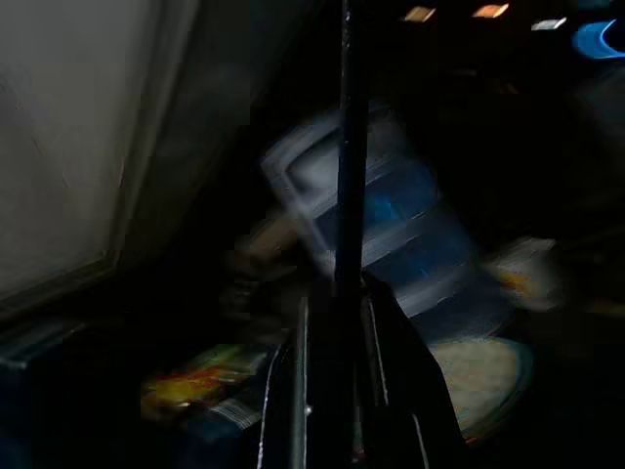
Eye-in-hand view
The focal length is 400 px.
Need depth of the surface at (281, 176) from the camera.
67.5 cm
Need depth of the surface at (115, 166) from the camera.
79.2 cm
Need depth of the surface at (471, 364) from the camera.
46.0 cm
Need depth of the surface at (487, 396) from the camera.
40.0 cm
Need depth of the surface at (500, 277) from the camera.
60.6 cm
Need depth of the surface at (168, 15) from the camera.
50.5 cm
